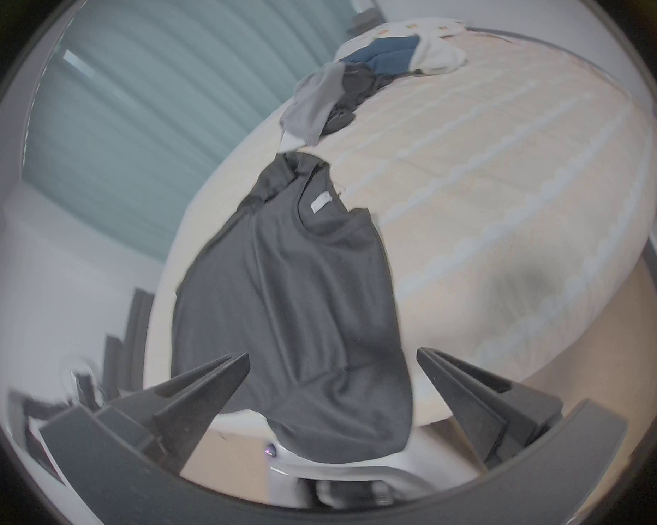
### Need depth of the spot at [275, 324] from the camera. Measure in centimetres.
19.6

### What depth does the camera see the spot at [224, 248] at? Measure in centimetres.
37.3

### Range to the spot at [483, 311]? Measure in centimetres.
10.6

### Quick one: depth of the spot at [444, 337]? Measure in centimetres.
11.7

